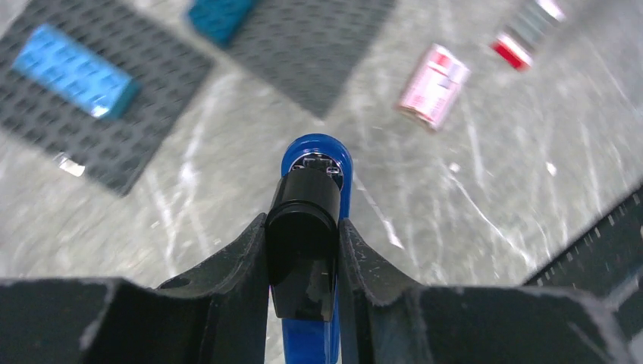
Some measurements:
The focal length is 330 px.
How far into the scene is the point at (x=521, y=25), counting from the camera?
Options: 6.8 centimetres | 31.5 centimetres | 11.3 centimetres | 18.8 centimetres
31.5 centimetres
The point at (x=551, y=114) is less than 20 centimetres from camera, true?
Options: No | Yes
No
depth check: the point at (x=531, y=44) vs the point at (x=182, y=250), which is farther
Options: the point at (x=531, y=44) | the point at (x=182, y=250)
the point at (x=531, y=44)
